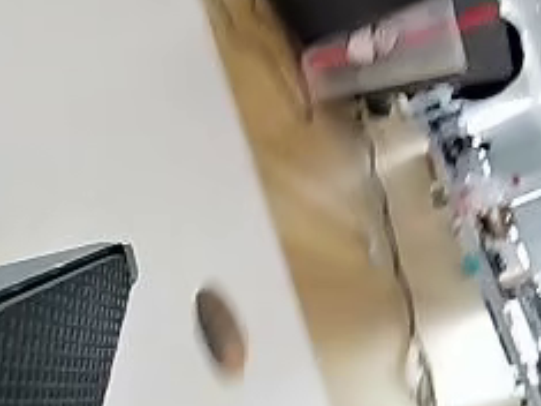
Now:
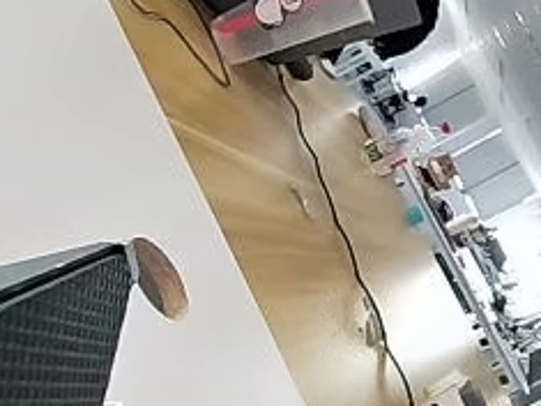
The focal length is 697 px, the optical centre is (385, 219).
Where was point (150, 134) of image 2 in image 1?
[231, 169]
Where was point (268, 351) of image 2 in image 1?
out of view
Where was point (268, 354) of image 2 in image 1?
out of view
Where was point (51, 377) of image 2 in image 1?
on the gripper
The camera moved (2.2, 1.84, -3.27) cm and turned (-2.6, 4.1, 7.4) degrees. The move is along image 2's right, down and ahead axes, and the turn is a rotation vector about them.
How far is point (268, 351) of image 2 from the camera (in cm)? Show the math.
Same point in image 1: out of view, so can't triangulate
Depth ~ 43.4 cm
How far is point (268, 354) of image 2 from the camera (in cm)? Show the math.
Same point in image 1: out of view, so can't triangulate
Depth ~ 43.2 cm
